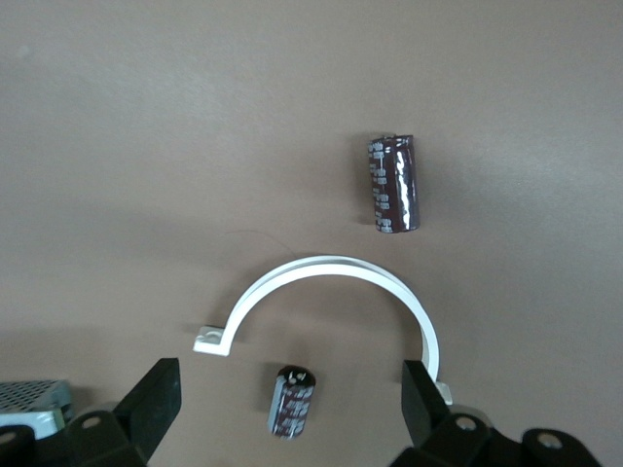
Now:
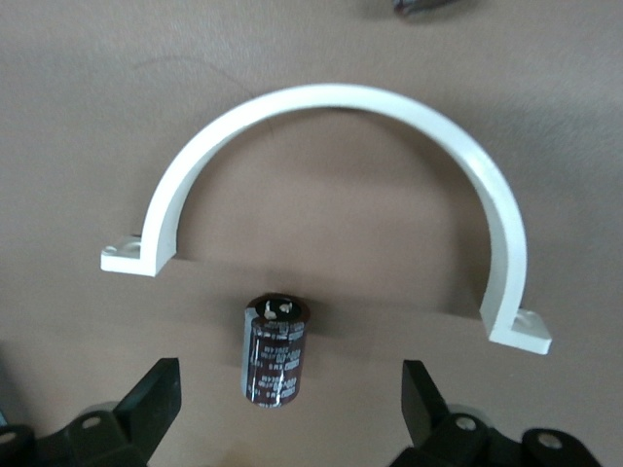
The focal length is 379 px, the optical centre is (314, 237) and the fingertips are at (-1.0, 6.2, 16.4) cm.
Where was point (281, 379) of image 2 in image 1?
[296, 421]
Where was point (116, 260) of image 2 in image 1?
[204, 344]
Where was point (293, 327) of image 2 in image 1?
[307, 389]
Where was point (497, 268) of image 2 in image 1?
[424, 357]
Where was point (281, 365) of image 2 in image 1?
[298, 412]
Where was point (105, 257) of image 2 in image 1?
[198, 342]
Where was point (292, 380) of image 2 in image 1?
[302, 422]
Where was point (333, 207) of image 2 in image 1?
[334, 321]
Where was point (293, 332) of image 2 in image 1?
[307, 392]
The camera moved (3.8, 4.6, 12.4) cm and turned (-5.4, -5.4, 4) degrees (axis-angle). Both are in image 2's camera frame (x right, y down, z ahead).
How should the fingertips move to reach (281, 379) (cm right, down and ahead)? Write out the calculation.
Same point in image 1: (296, 421)
Lens distortion: small
With the camera's turn undone = (296, 421) rotated by (5.4, 5.4, -4) degrees = (343, 378)
Disparity in x = 343 - 281 = 62 px
Pixels from centre = 343 - 314 = 29 px
Depth = (focal length × move right - pixels from centre × move ahead) / disparity = (379 × 3.8 - 29 × 12.4) / 62 = (1440.2 - 359.6) / 62 = 1080.6 / 62 = 17.4 cm
Right of the camera = (x - centre x) × depth / focal length = (281 - 314) × 17.4 / 379 = -1.5 cm
Down from the camera = (y - centre y) × depth / focal length = (379 - 237) × 17.4 / 379 = 6.5 cm
From the fingertips = (right, down, depth) - fingertips = (-1.5, 6.5, 17.4) - (-1.0, 6.2, 16.4) = (-0.5, 0.3, 1.0) cm
Between the fingers? maybe
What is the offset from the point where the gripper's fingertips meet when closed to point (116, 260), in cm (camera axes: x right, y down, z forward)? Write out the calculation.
Same point in image 1: (204, 344)
Lens distortion: small
With the camera's turn undone = (204, 344) rotated by (5.4, 5.4, -4) degrees = (250, 310)
Disparity in x = 250 - 116 = 134 px
Pixels from centre = 250 - 314 = -64 px
Depth = (focal length × move right - pixels from centre × move ahead) / disparity = (379 × 3.8 - (-64) × 12.4) / 134 = (1440.2 - (-793.6)) / 134 = 2233.8 / 134 = 16.7 cm
Right of the camera = (x - centre x) × depth / focal length = (116 - 314) × 16.7 / 379 = -8.7 cm
Down from the camera = (y - centre y) × depth / focal length = (260 - 237) × 16.7 / 379 = 1.0 cm
From the fingertips = (right, down, depth) - fingertips = (-8.7, 1.0, 16.7) - (-1.0, 6.2, 16.4) = (-7.7, -5.2, 0.3) cm
Between the fingers? no
